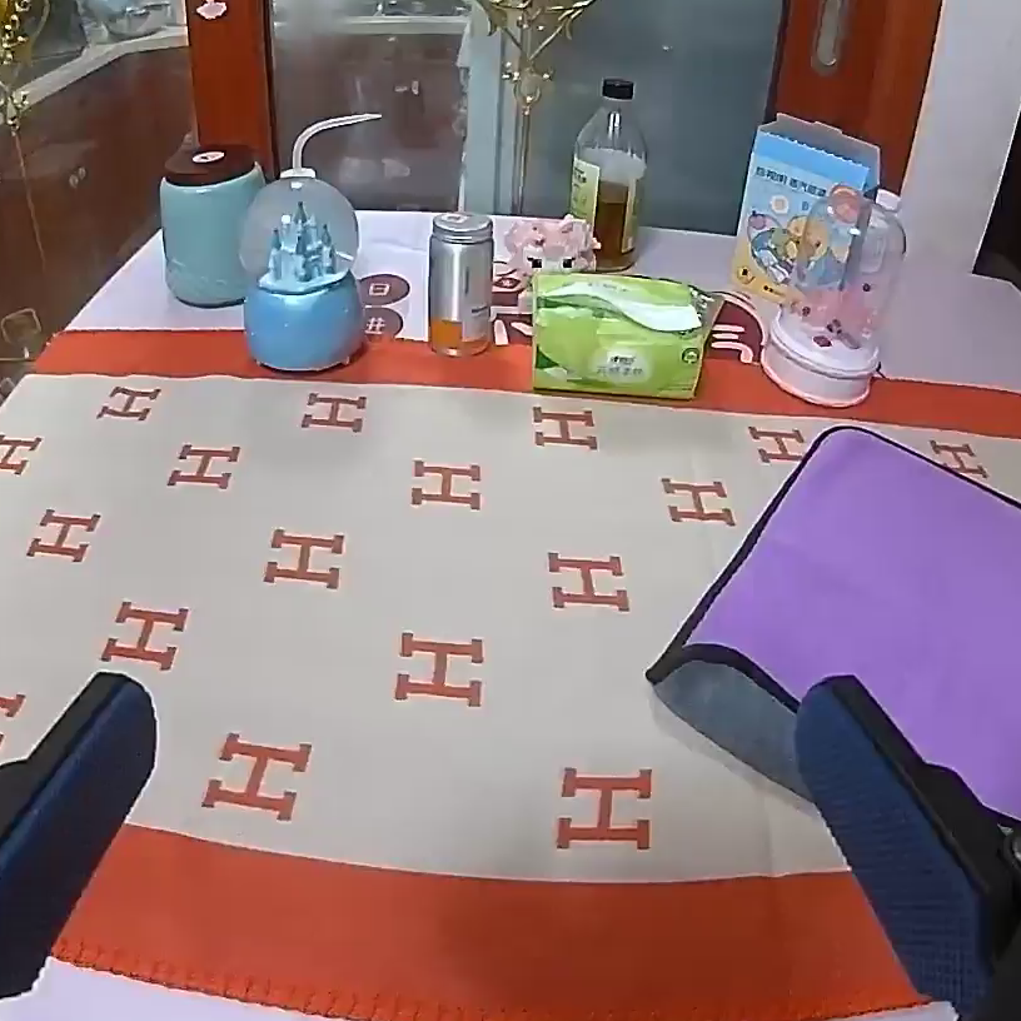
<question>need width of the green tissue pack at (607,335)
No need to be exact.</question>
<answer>~13 cm</answer>
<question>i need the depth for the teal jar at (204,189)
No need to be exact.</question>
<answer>~63 cm</answer>
